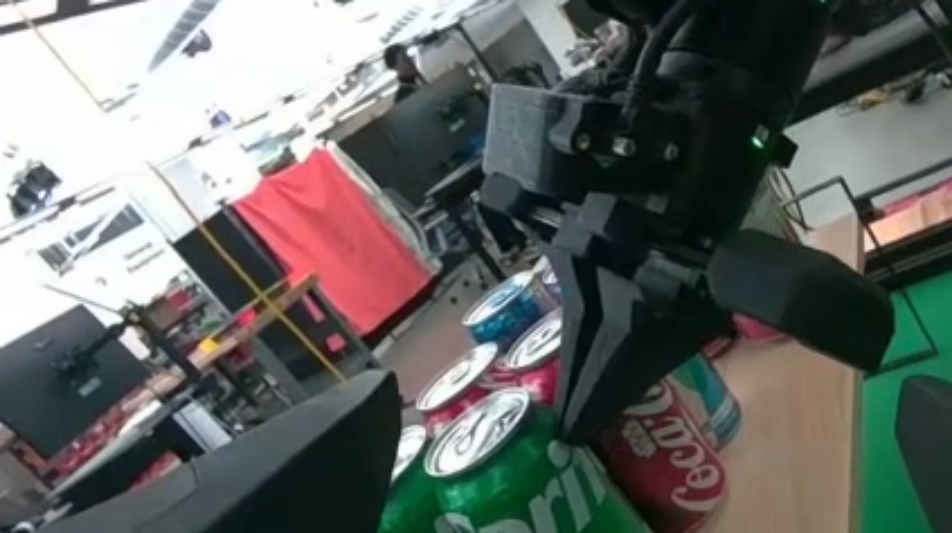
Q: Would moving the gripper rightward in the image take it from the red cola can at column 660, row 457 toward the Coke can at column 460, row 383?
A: no
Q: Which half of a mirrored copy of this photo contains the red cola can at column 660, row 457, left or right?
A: left
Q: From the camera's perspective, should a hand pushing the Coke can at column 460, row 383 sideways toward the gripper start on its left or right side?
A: left
